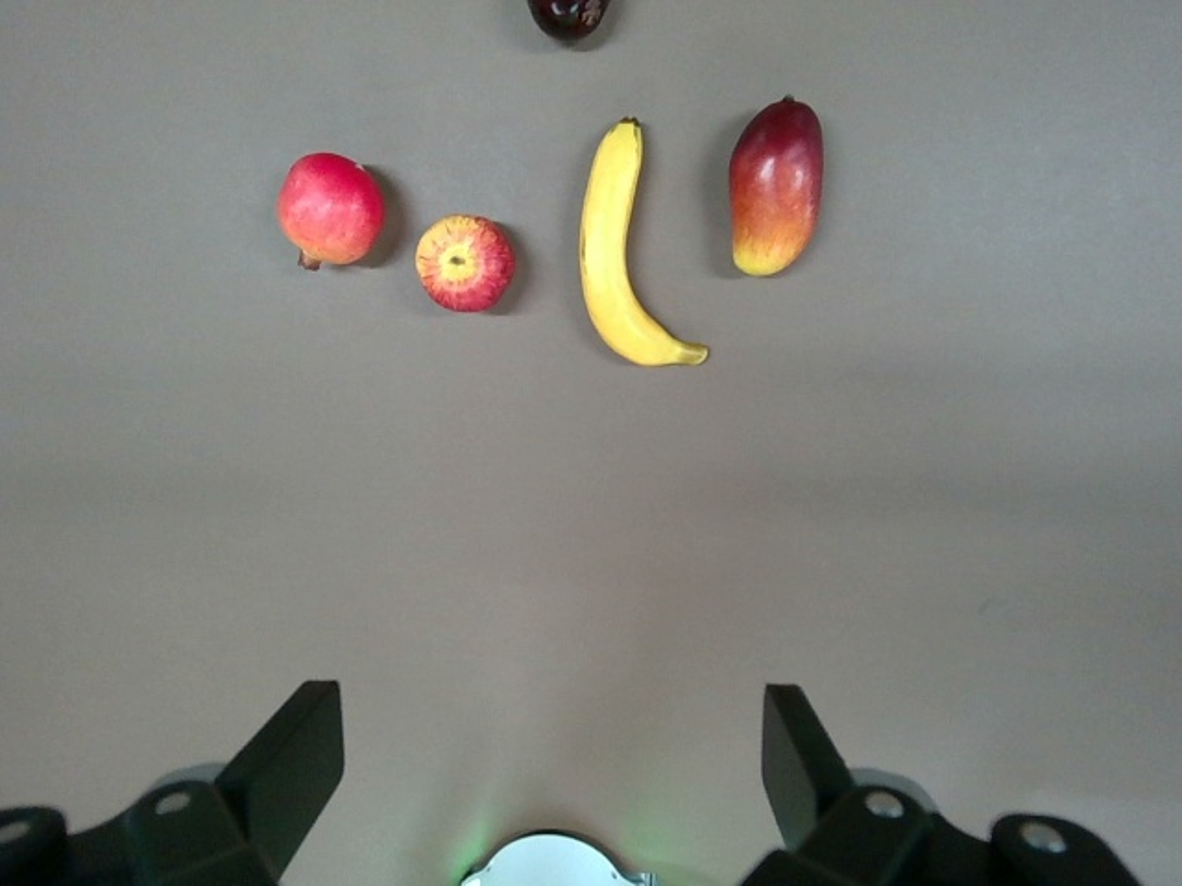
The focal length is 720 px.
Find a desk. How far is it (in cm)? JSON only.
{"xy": [593, 538], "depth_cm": 63.7}
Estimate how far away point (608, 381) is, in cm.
60.2
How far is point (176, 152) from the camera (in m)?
0.579
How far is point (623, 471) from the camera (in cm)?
62.0
